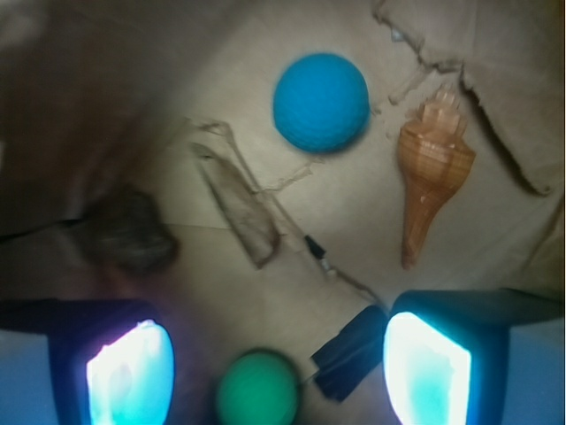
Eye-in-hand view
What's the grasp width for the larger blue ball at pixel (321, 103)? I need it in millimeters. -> It's about 39 mm across.
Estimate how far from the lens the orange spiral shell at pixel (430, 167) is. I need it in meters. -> About 0.117 m.
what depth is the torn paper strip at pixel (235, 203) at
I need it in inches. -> Looks like 5.1 in.
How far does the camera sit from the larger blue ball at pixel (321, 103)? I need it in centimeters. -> The depth is 11.2 cm.
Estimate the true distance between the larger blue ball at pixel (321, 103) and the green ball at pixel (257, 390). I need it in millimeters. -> It comes to 128 mm.
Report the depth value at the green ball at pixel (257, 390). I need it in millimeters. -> It's about 131 mm away.
